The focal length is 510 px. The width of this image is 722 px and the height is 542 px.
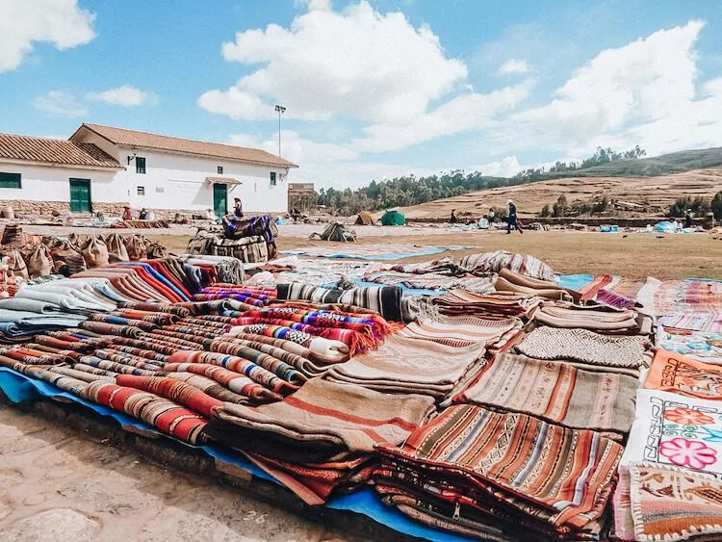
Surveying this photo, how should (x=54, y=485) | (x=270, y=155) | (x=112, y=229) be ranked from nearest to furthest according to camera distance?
(x=54, y=485)
(x=112, y=229)
(x=270, y=155)

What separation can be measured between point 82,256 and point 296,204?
39909mm

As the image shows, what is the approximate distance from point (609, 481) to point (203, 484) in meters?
1.63

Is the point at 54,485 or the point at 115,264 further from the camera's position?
the point at 115,264

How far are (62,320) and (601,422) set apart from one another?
12.9ft

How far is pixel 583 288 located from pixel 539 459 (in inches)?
170

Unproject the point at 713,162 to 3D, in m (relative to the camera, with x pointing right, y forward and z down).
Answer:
(49.09, 70.88, -15.14)

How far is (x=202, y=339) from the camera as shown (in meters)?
3.45

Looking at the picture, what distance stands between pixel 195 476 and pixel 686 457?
6.72 ft

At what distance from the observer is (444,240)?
15.9m

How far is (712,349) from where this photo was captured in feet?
11.5

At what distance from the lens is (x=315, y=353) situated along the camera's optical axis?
2998mm

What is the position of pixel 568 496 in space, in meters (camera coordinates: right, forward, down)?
(0.71, 1.74, 0.77)

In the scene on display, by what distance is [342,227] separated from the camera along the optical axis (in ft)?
49.9

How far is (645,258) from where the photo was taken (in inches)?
392

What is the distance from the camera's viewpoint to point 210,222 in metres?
26.6

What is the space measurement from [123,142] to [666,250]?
27.0 m

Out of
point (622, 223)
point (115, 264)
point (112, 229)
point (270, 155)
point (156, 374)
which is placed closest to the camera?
point (156, 374)

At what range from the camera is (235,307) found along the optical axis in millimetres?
4125

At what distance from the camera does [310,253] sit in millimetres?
10578

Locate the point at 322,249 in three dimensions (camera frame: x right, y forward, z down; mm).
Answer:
(-850, 11383, -473)

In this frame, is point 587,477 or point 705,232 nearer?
point 587,477
